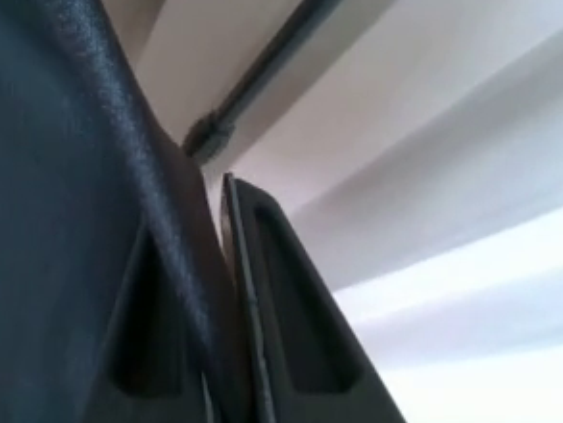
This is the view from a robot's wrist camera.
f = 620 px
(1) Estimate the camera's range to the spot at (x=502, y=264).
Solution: I'd estimate 68.6 centimetres.
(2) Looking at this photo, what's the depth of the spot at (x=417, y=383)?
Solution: 91.2 centimetres, roughly.
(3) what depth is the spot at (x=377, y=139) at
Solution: Close to 69.0 centimetres.
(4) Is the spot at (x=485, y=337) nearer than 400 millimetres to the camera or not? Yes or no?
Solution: No
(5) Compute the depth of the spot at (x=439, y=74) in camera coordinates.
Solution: 59.6 centimetres from the camera.
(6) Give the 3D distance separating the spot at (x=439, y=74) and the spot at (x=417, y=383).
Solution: About 48.6 centimetres, straight-line.
